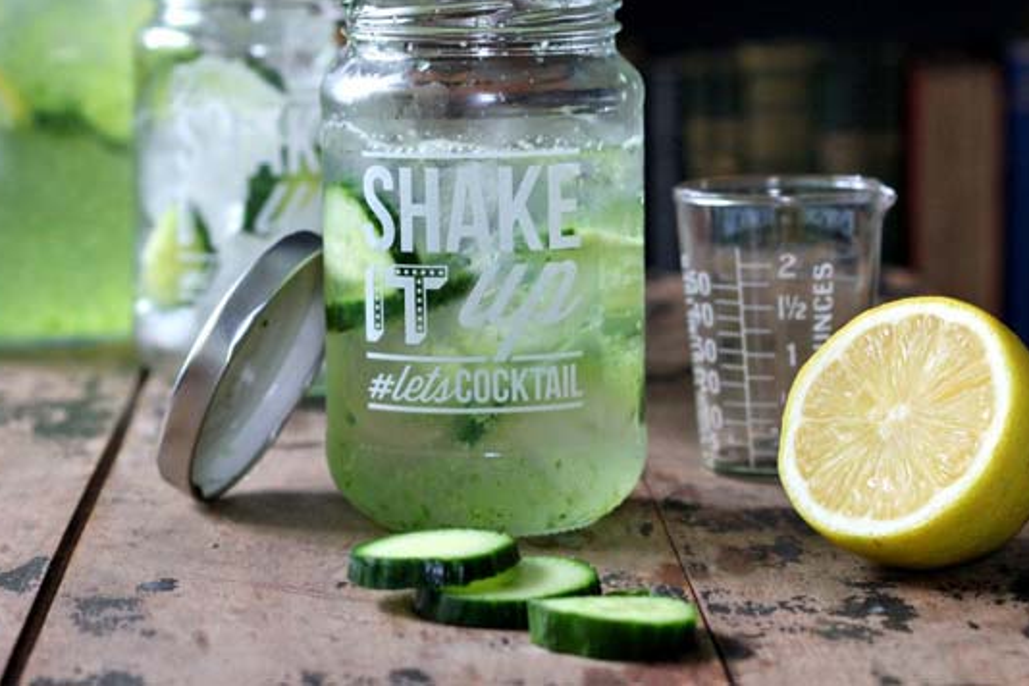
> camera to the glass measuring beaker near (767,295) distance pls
Around 80 cm
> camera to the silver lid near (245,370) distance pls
Around 76 cm
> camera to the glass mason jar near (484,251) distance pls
Around 71 cm
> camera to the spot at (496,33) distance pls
Around 72 cm
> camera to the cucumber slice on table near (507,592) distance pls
Around 66 cm
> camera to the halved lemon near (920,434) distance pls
Around 70 cm
